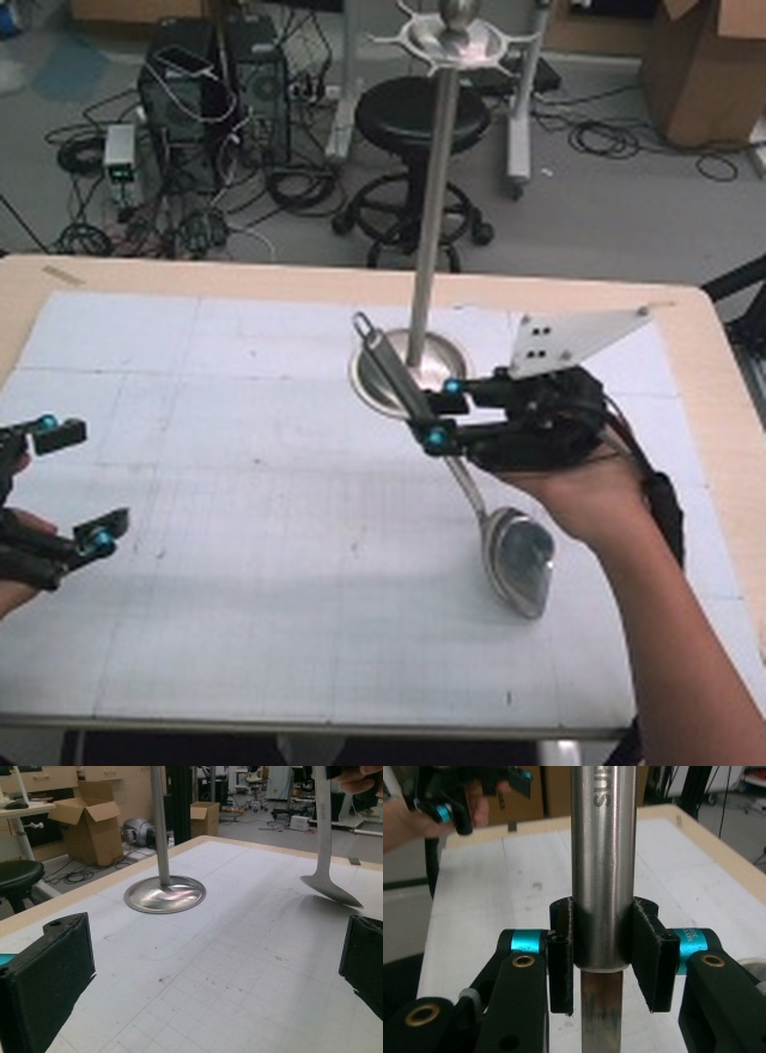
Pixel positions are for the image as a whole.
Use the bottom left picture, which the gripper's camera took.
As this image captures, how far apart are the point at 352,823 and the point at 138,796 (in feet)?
8.920

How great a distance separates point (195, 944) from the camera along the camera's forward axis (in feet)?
1.139

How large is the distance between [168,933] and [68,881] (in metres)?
1.946

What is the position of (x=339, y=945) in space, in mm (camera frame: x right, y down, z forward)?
(194, 48, 340)

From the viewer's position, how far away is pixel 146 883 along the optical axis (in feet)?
1.635

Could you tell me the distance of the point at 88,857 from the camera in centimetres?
228.2

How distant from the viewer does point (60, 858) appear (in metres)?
2.529

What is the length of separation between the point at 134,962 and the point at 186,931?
9.1 centimetres

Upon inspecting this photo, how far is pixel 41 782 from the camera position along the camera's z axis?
7.103 ft

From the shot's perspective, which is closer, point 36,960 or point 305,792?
point 36,960

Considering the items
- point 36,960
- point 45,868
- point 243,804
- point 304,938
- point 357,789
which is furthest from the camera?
point 243,804

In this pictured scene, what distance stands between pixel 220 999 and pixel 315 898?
290 millimetres

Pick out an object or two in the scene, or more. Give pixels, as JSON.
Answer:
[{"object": "bowl", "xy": [332, 888]}]

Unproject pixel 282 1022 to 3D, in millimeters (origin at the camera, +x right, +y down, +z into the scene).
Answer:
(85, 106, 241)

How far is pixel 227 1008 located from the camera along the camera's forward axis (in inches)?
10.11

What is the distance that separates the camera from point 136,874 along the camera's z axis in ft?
1.887

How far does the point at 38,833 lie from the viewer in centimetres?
231.5

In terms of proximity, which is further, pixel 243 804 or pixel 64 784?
pixel 243 804
